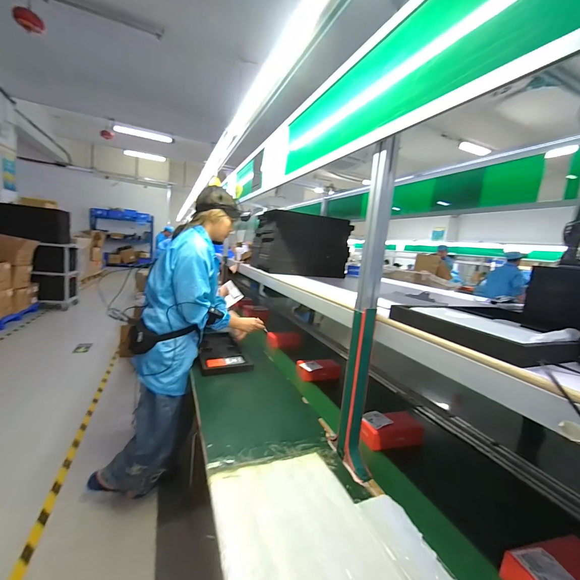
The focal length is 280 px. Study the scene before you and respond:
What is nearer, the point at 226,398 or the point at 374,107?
the point at 226,398

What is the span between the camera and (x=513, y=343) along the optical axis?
0.463m

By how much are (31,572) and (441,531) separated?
1453 mm

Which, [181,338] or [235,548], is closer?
[235,548]

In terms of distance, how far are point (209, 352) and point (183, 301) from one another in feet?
1.028

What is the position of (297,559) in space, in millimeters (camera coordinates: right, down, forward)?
(13, 493, 516)

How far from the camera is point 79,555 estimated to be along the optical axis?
112.1cm

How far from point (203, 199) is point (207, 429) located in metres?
1.055

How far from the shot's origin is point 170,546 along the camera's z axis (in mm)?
1195

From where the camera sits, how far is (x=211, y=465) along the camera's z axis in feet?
2.359

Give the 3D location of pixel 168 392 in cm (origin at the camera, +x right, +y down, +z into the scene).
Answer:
(-52.2, 44.0, 120.9)

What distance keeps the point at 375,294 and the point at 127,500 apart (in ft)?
5.373

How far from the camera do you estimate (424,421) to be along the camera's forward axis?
1.050m

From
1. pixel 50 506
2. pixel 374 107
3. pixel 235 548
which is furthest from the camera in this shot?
pixel 50 506

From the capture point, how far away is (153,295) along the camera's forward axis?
1.241 metres

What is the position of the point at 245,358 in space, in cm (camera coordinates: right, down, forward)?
(-21.1, 33.0, 134.9)

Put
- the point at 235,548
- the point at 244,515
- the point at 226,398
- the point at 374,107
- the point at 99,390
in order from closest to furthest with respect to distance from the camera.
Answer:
the point at 235,548
the point at 244,515
the point at 226,398
the point at 374,107
the point at 99,390

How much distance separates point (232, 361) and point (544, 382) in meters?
1.110

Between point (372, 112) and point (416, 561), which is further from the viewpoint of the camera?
point (372, 112)

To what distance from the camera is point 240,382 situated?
3.863 feet

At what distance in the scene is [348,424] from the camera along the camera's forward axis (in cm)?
75.8

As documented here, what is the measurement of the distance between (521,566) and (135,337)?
132.2 cm

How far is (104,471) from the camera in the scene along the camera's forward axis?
51.64 inches
